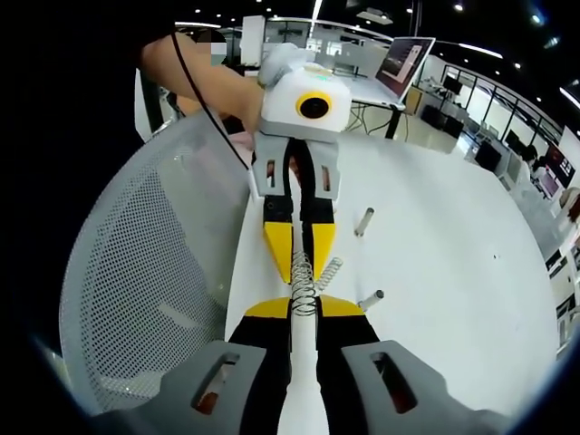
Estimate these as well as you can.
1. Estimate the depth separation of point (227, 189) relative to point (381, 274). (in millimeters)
The gap is 48 mm.
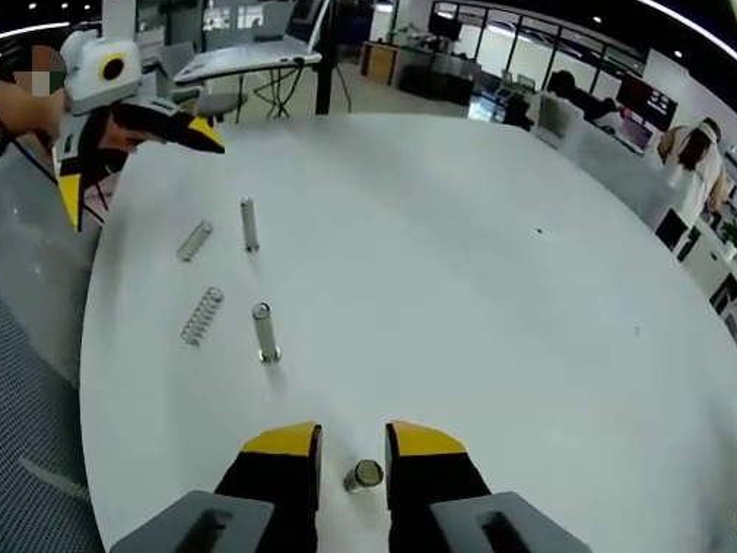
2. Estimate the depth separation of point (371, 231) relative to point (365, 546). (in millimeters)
The gap is 215 mm.
